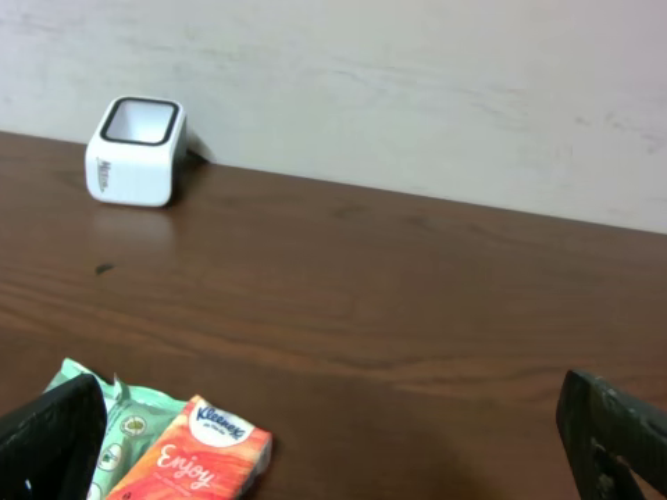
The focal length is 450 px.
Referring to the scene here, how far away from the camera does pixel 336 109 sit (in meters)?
0.554

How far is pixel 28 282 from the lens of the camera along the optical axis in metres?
0.353

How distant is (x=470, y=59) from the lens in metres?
0.513

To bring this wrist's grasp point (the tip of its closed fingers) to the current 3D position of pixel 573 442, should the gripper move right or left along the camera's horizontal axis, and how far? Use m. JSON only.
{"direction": "right", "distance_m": 0.051}

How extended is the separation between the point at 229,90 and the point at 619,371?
500 millimetres

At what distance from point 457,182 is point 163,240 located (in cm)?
37.0

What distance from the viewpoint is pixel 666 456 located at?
67 millimetres

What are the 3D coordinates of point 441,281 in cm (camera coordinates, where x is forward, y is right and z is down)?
(43.8, 10.4, 3.0)

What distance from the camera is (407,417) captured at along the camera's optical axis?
29.6 cm

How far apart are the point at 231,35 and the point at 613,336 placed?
50.6 cm

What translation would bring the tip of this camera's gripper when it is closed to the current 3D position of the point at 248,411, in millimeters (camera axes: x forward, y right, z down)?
(187, -52, 67)

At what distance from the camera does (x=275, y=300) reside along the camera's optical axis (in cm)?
37.9

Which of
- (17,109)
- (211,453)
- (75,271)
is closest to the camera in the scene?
(211,453)

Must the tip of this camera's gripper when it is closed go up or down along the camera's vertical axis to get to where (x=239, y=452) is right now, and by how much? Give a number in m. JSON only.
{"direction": "down", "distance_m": 0.065}

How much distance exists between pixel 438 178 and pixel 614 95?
217 millimetres

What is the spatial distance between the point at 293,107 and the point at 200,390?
0.380m

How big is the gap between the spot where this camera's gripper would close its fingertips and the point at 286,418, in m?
0.202

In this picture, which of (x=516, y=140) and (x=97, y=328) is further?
(x=516, y=140)

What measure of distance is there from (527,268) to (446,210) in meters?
0.134

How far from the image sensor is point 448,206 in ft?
1.922

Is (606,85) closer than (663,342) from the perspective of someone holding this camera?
No

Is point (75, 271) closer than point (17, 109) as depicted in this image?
Yes

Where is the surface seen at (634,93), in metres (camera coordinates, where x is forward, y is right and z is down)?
(0.518, 0.344, -0.179)

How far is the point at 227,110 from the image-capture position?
0.566 m

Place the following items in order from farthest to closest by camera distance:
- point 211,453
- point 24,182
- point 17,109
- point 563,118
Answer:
point 17,109 > point 563,118 > point 24,182 > point 211,453

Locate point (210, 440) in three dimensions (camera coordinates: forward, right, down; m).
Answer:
(0.222, -0.061, 0.095)

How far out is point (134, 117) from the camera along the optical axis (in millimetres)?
493
